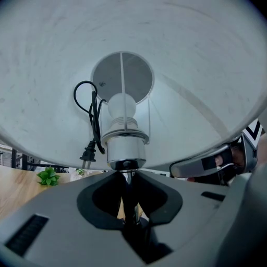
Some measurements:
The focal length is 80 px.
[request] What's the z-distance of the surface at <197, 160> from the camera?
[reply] 9.4 cm.
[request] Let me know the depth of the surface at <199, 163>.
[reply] 9.3 cm.
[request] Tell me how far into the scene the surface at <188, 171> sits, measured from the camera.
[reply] 10.4 cm.
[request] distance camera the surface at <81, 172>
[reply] 49.7 cm.
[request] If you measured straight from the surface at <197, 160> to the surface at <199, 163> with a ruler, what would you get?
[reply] 0.5 cm.
